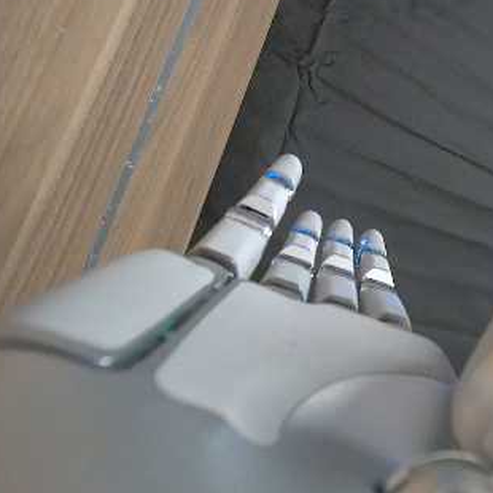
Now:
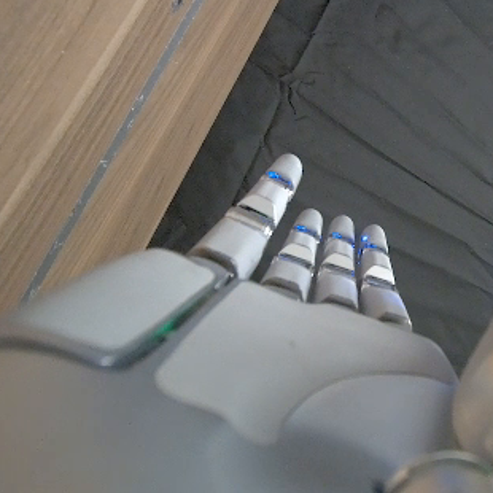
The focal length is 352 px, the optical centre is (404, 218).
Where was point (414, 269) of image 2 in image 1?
[449, 247]
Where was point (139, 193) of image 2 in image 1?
[170, 195]
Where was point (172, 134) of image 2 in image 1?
[196, 130]
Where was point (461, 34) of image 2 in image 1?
out of view
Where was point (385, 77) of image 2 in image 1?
[405, 47]
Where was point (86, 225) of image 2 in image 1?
[120, 232]
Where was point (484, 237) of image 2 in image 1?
out of view
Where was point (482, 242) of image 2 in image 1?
out of view
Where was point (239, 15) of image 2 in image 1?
out of view
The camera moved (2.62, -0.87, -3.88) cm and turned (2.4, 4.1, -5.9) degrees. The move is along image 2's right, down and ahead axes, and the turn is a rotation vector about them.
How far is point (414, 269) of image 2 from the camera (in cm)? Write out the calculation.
Match in image 1: (449, 247)
Lens distortion: small
With the camera's turn undone = (449, 247) rotated by (-2.4, -4.1, 5.9) degrees = (420, 265)
Parallax in x = 420 - 414 = 6 px, too small to triangulate
Depth by eye: about 87.1 cm
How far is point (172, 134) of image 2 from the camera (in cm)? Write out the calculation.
Match in image 1: (196, 130)
Lens distortion: small, but non-square pixels can throw off triangulation
Depth by eye: about 44.0 cm
